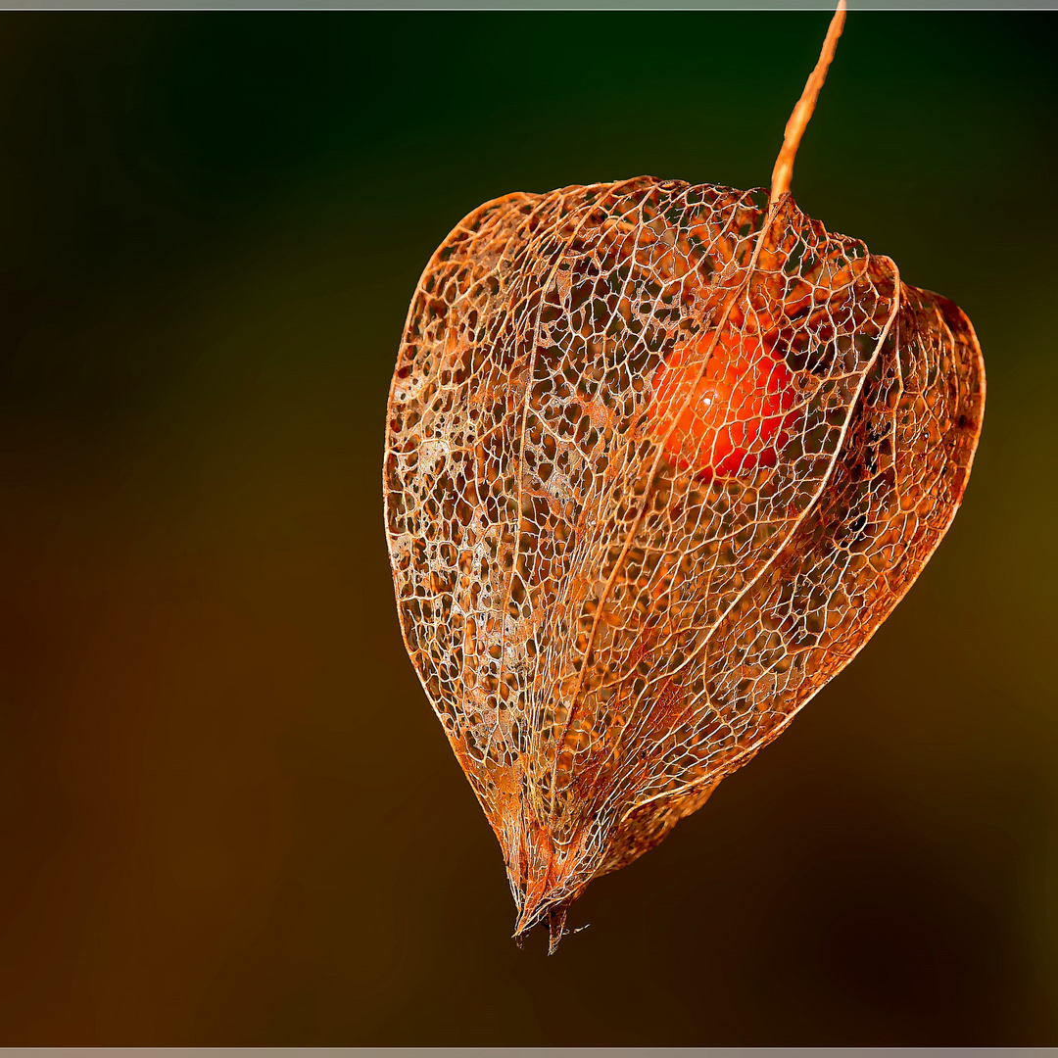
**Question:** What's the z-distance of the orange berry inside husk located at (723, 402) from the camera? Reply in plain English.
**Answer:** The picture puts the orange berry inside husk located at (723, 402) at a depth of 3.5 inches.

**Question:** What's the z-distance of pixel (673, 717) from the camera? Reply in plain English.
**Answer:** The picture puts pixel (673, 717) at a depth of 3.8 inches.

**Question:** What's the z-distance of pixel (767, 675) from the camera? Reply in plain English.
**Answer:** The picture puts pixel (767, 675) at a depth of 3.9 inches.

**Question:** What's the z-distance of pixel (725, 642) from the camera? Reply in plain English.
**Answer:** The picture puts pixel (725, 642) at a depth of 3.7 inches.

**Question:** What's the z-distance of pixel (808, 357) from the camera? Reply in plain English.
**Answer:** The picture puts pixel (808, 357) at a depth of 3.7 inches.

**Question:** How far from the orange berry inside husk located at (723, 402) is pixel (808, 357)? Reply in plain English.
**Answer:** Straight-line distance, pixel (808, 357) to the orange berry inside husk located at (723, 402): 0.4 inches.

